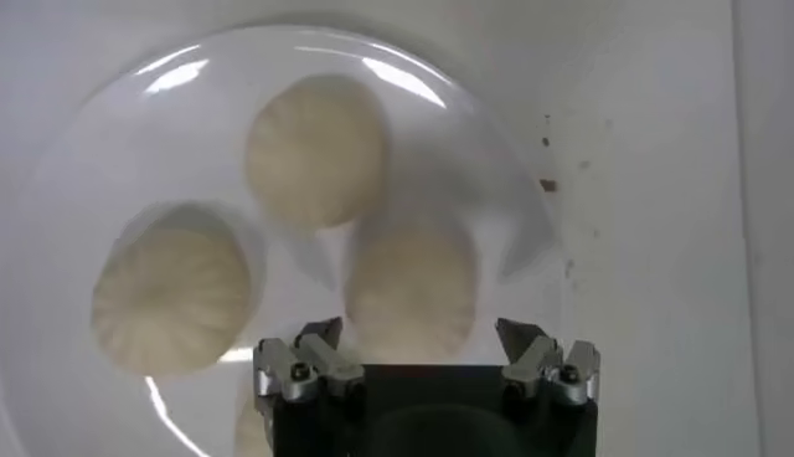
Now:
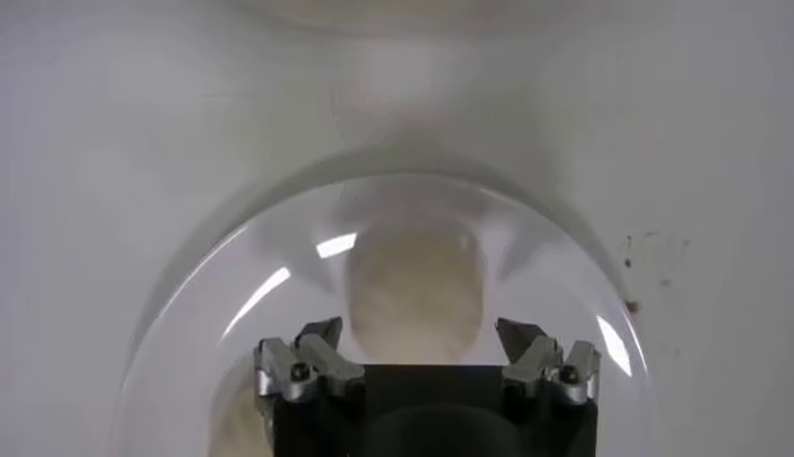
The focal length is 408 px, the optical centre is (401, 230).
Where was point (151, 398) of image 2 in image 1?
[31, 257]
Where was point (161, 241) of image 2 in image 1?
[50, 108]
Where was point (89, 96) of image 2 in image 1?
out of view
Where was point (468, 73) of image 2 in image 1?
out of view
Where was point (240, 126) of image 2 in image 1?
out of view
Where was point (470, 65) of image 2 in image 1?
out of view
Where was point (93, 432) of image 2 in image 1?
out of view
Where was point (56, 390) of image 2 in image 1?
out of view
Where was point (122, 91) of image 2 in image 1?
out of view
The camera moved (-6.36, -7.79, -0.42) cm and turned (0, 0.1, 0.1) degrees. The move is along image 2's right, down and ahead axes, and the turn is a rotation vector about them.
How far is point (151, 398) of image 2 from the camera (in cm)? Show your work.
Match in image 1: (31, 257)
Lens distortion: small
Corrected for the turn = (31, 257) rotated by (0, -0.1, -0.1) degrees = (30, 258)
Shift in y = 258 - 398 = -140 px
Pixels from centre = 258 - 230 = 28 px
Depth = (focal length · move down - pixels from centre · move ahead) / shift = (408 · (-7.79) - 28 · (-0.42)) / (-140) = (-3178.32 - (-11.76)) / (-140) = -3166.56 / (-140) = 22.6 cm
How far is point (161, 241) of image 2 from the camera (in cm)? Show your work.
Match in image 1: (50, 108)
Lens distortion: small
Corrected for the turn = (50, 108) rotated by (0, -0.1, -0.1) degrees = (49, 108)
Shift in y = 108 - 241 = -133 px
Pixels from centre = 108 - 230 = -122 px
Depth = (focal length · move down - pixels from centre · move ahead) / shift = (408 · (-7.79) - (-122) · (-0.42)) / (-133) = (-3178.32 - 51.24) / (-133) = -3229.56 / (-133) = 24.3 cm
